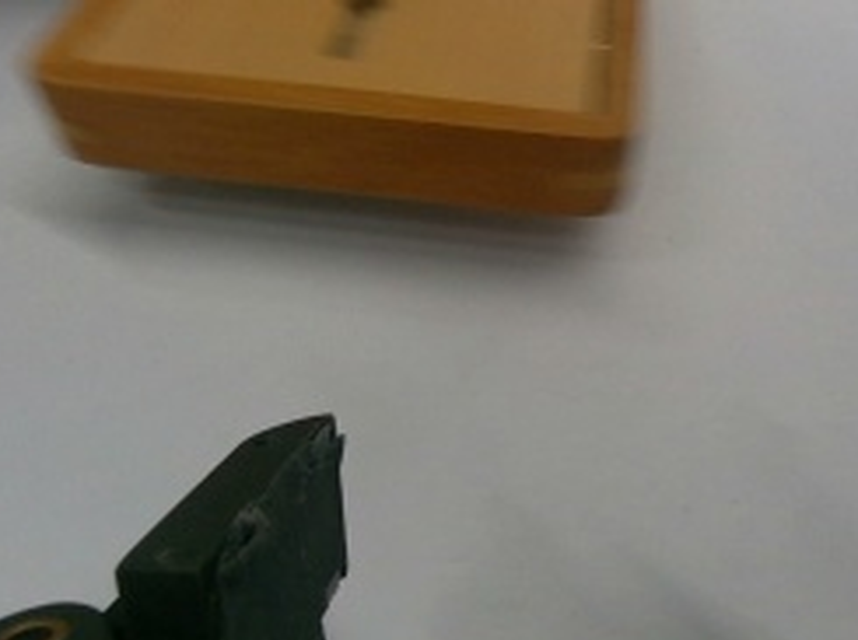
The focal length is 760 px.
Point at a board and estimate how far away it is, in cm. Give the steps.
Position in the image: (344, 106)
Endpoints: (47, 108), (632, 108)
Size in the image = 632 - 47 = 585 px
True size ≈ 12.0 cm
Distance from the camera = focal length × true size / size in the image = 760 × 12.0 / 585 = 15.6 cm
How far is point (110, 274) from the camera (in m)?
0.163
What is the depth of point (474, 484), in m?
0.141
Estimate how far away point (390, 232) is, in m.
0.176
